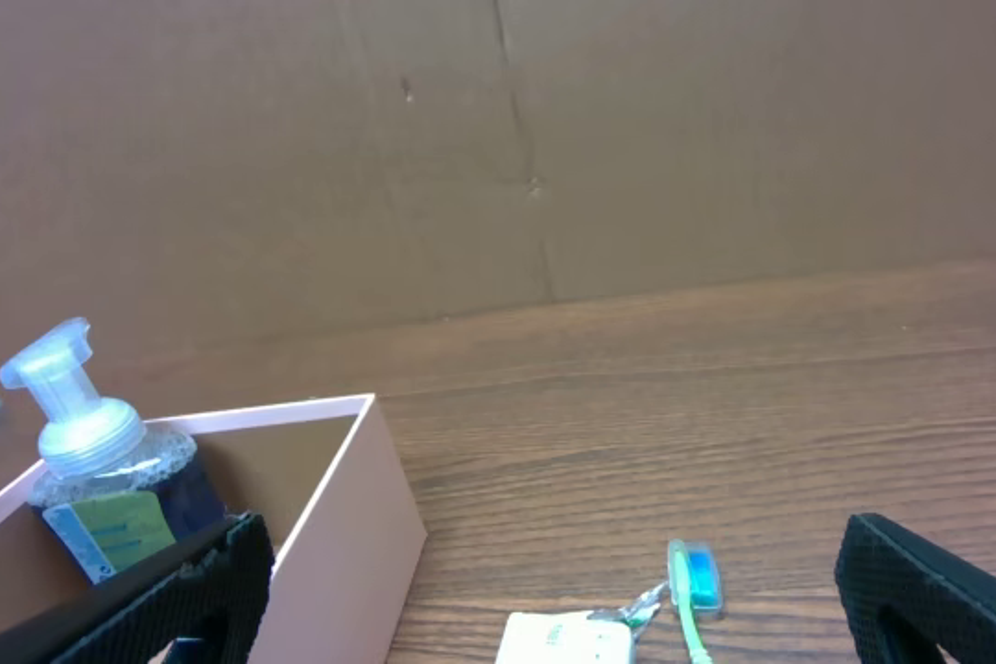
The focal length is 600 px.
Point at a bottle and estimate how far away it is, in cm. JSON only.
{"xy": [122, 495], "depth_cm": 29.7}
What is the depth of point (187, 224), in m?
0.654
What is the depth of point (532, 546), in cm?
34.2
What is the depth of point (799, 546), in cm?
30.7
